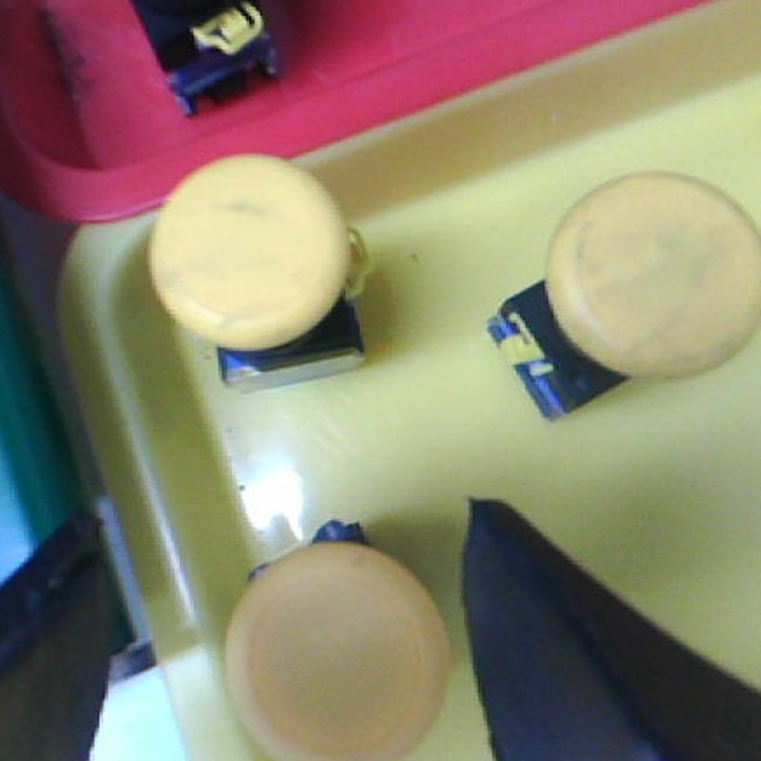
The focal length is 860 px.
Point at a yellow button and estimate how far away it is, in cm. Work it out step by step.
Location: (658, 264)
Edges: (658, 173), (658, 376)
Size in the image = 376 - 173 = 203 px
Physical size ≈ 3.7 cm
Depth = focal length · physical size / size in the image = 860 · 3.7 / 203 = 15.7 cm
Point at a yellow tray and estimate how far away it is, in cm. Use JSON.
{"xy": [693, 491], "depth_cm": 21.8}
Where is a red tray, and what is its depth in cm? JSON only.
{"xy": [84, 137], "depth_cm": 25.1}
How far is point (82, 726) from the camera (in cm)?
9.9
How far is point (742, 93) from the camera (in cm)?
23.7
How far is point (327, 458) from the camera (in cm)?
22.8
